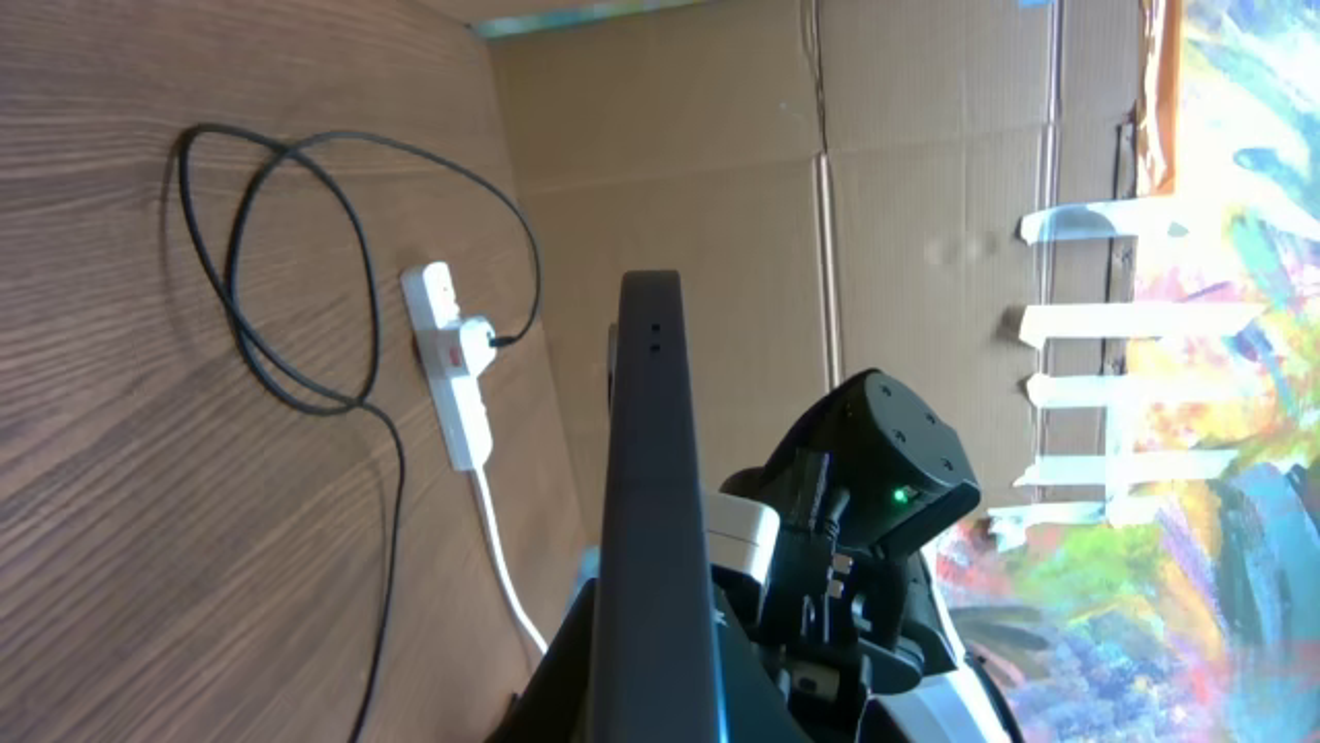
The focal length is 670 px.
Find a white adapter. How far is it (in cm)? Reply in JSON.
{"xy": [456, 351], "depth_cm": 61.3}
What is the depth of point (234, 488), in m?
0.39
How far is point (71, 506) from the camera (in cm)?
29.3
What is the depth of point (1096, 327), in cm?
95.7
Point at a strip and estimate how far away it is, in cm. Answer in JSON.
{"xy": [1143, 318], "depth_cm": 95.2}
